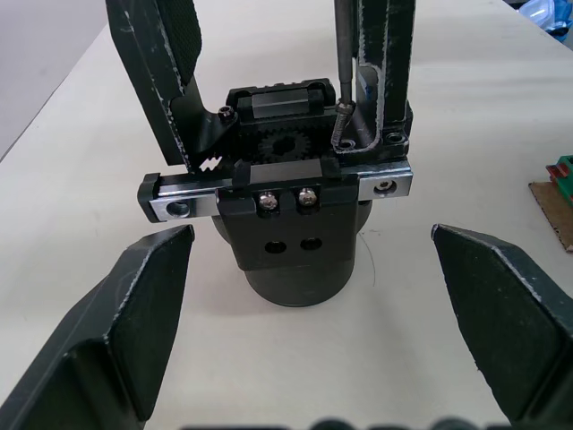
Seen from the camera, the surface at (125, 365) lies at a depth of 0.061 metres.
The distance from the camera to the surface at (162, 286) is 0.079 metres.
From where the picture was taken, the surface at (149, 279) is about 0.071 metres away.
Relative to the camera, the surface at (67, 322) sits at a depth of 0.060 metres.
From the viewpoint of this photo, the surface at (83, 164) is 0.220 metres away.
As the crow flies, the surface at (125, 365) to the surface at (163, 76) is 0.058 metres.
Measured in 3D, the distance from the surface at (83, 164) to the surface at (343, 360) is 0.194 metres.
